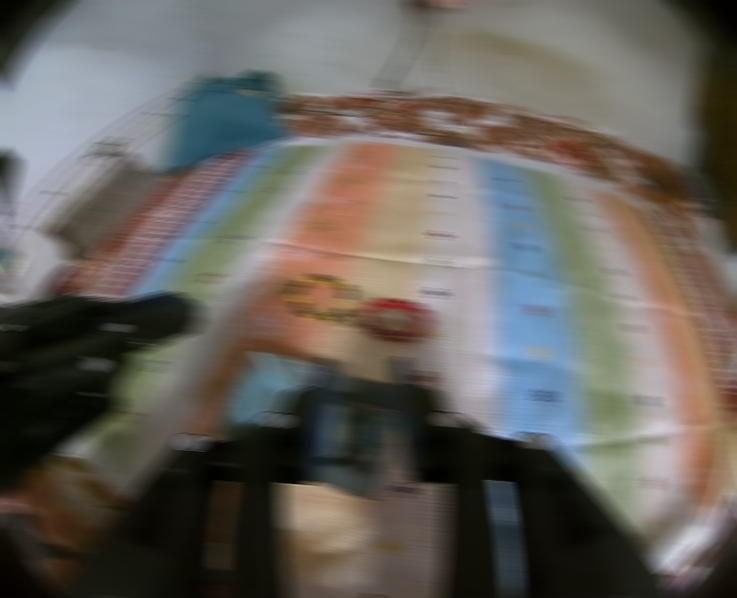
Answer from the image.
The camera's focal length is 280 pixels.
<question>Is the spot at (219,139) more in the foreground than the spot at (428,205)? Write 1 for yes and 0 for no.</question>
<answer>0</answer>
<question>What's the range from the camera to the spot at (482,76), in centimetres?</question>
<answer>66.7 cm</answer>
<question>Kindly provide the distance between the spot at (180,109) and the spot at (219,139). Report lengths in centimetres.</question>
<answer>37.2 cm</answer>
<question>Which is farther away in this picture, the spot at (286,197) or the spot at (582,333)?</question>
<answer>The spot at (286,197)</answer>
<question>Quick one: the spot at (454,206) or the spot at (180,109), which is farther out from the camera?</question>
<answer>The spot at (180,109)</answer>
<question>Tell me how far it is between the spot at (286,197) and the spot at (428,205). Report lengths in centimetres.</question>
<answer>26.9 cm</answer>
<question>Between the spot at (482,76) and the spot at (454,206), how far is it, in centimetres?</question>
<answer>66.5 cm</answer>
